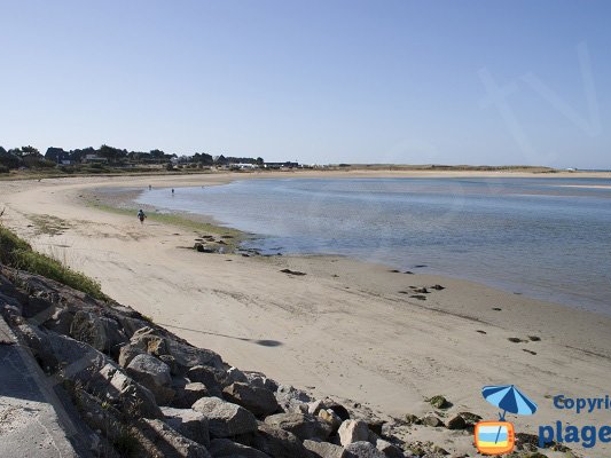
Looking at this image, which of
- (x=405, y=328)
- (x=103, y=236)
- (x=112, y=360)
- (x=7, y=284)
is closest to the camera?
(x=112, y=360)

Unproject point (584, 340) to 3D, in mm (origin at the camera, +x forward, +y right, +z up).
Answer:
(10510, 5425, -2177)

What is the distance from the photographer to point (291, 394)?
6184 millimetres

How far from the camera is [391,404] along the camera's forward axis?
23.5 feet

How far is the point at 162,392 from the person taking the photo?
14.6 ft

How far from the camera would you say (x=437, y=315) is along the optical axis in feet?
39.0

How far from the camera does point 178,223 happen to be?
27493mm

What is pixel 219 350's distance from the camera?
28.4 ft

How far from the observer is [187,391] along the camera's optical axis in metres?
4.80

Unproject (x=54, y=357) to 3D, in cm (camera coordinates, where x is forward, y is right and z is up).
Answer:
(395, -180, -93)

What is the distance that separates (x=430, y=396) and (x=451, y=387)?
20.3 inches

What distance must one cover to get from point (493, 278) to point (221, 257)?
8.65 metres

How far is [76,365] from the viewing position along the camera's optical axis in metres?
4.05

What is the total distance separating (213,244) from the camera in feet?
69.7

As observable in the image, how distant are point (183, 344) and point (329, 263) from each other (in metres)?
11.1

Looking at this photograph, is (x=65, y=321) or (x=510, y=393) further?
(x=510, y=393)

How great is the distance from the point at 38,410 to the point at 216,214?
30872mm

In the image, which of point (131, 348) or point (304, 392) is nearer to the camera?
point (131, 348)

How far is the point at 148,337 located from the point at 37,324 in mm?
1222

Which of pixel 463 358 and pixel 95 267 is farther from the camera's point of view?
pixel 95 267

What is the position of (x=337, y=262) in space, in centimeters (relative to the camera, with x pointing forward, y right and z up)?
(1819, 107, -113)

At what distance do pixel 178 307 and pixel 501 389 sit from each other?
21.5 ft

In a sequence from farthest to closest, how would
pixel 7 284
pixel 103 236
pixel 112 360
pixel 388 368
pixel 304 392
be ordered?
pixel 103 236 > pixel 388 368 > pixel 304 392 > pixel 7 284 > pixel 112 360
